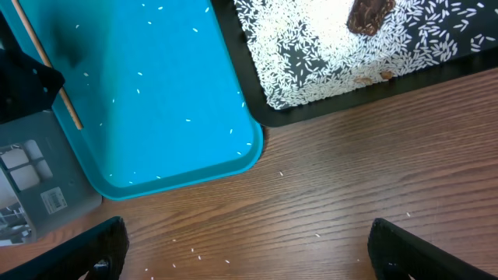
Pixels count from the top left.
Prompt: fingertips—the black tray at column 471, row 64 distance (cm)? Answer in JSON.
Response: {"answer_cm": 24.6}

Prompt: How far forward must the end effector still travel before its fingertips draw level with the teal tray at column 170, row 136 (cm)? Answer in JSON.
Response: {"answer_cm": 23.9}

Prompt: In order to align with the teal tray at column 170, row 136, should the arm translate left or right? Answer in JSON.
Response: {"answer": "left"}

